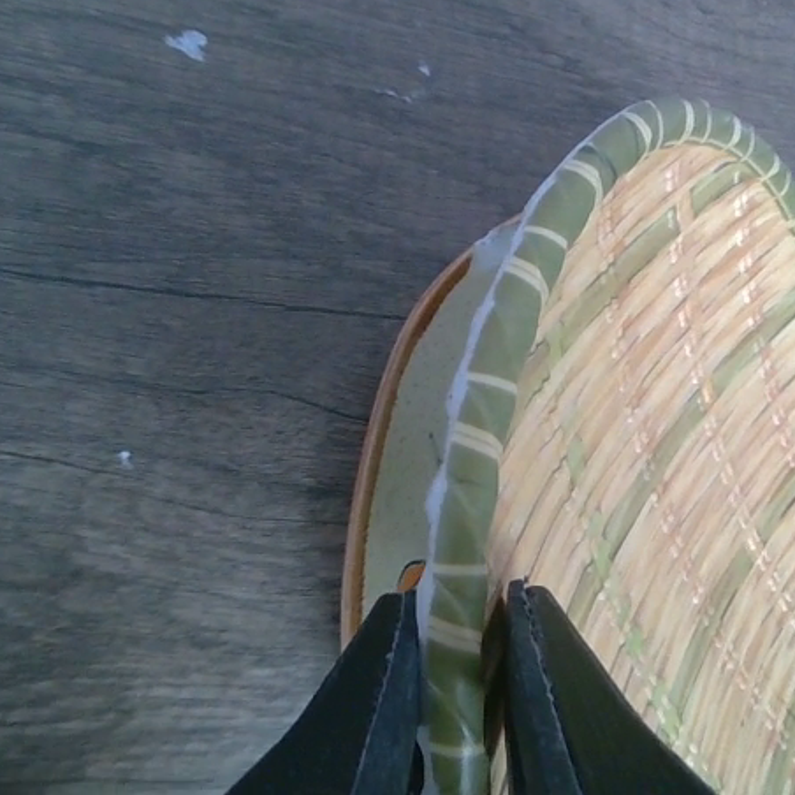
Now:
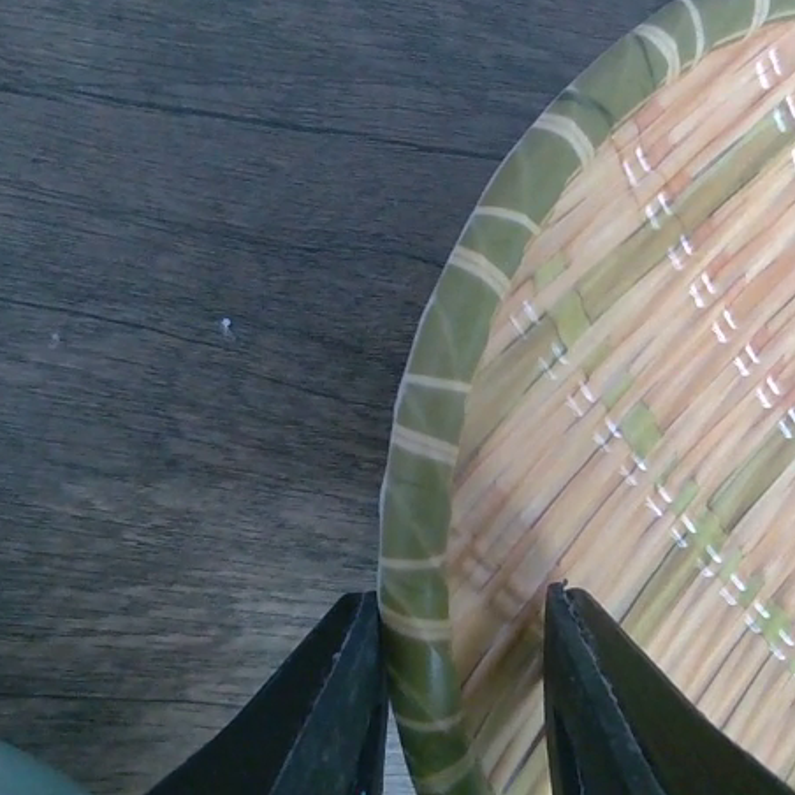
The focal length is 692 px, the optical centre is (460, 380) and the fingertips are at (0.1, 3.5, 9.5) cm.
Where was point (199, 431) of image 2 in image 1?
[101, 546]
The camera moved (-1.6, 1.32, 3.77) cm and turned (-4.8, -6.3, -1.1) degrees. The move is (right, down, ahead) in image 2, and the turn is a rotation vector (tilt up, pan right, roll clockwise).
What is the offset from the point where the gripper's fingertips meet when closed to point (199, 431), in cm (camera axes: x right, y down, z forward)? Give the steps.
Same point in image 1: (101, 546)
Lens distortion: small
Without the rotation = (101, 546) rotated by (4.8, 6.3, 1.1) degrees = (195, 474)
Parallax in y = 474 − 431 = 43 px
Pixels from centre = 474 − 380 = 94 px
Depth = (focal length × move down − pixels from centre × move ahead) / parallax = (692 × 1.32 − 94 × 3.77) / 43 = (913.44 − 354.38) / 43 = 559.06 / 43 = 13.0 cm
Right of the camera = (x − centre x) × depth / focal length = (199 − 460) × 13.0 / 692 = -4.9 cm
Down from the camera = (y − centre y) × depth / focal length = (431 − 380) × 13.0 / 692 = 1.0 cm
Offset = (right, down, depth) − fingertips = (-4.9, 1.0, 13.0) − (0.1, 3.5, 9.5) = (-5.0, -2.5, 3.5) cm
Would the fingertips close on that exact spot? no
